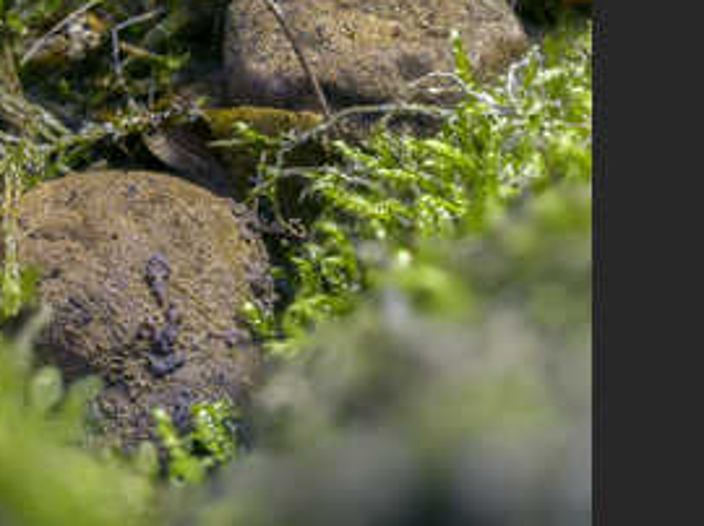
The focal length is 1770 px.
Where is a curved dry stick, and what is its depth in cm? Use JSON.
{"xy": [290, 37], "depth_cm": 23.3}
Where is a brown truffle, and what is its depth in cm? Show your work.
Location: (363, 24)
Edge pixels: (225, 40), (507, 6)
Span in the image = sqrt((507 - 225)**2 + (40 - 6)**2) = 284 px
Physical span ~ 3.8 cm
Distance = focal length * physical span / span in the image = 1770 * 3.8 / 284 = 23.7 cm
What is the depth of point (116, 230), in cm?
22.1
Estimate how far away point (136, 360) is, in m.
0.216
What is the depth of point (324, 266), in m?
0.217
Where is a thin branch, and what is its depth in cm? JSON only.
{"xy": [84, 9], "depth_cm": 24.7}
